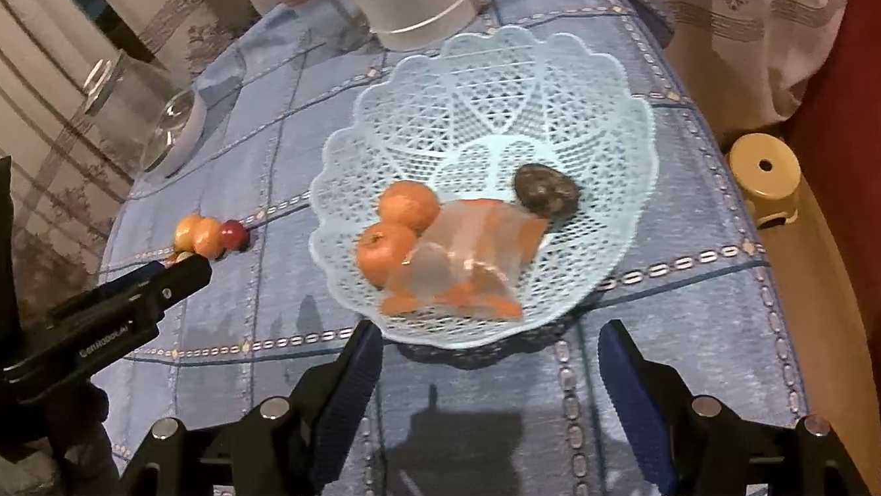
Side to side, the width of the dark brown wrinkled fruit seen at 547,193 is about four centimetres.
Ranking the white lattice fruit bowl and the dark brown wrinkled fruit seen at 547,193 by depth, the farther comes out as the white lattice fruit bowl.
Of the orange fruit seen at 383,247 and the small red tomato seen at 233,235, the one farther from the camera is the small red tomato.
